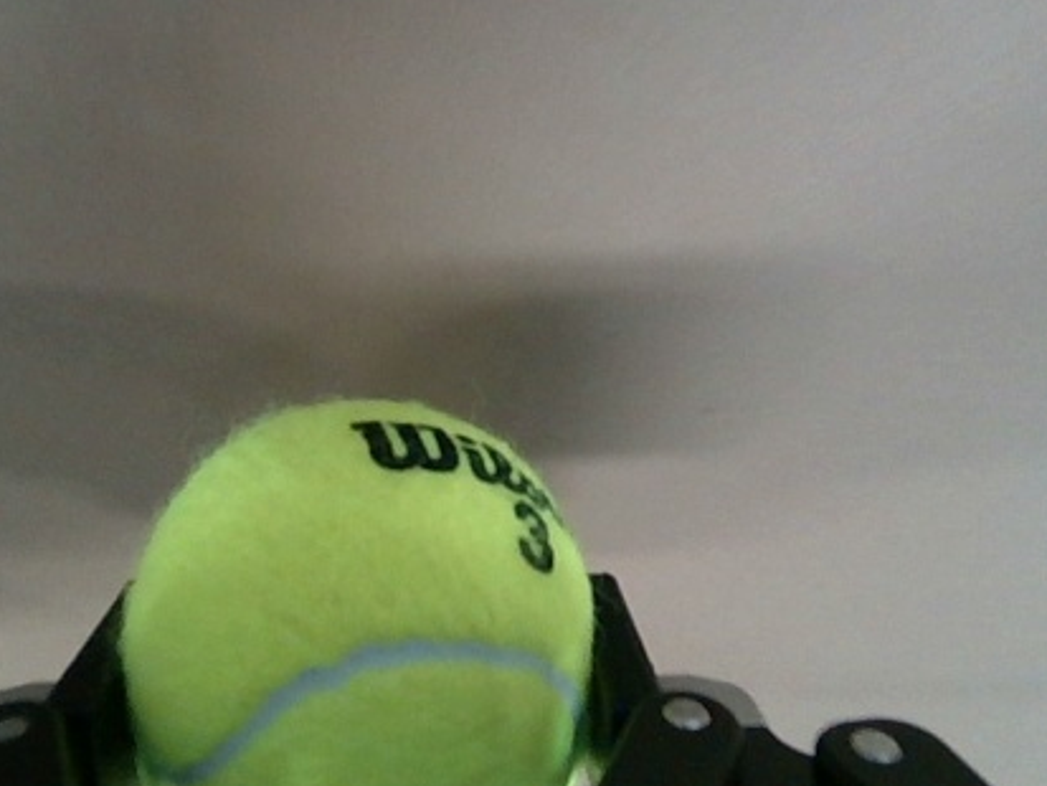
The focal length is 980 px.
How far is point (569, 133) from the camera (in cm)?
14.2
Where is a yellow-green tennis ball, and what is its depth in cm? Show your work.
Pixel: (361, 617)
Edges: (122, 632), (591, 632)
Size in the image = 591 - 122 = 469 px
True size ~ 6.3 cm
Depth = focal length * true size / size in the image = 980 * 6.3 / 469 = 13.2 cm
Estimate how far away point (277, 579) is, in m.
0.125
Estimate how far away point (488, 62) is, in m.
0.136
